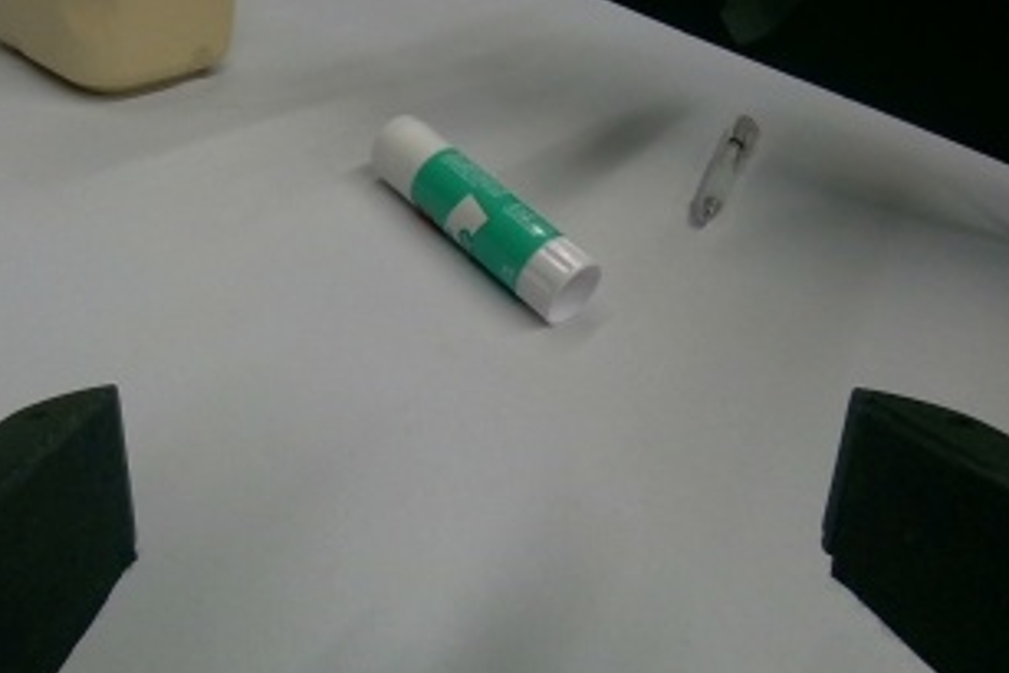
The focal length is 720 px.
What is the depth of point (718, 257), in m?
0.299
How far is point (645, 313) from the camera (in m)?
0.257
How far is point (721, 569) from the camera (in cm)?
18.2
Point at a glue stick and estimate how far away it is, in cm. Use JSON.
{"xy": [507, 238], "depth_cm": 23.2}
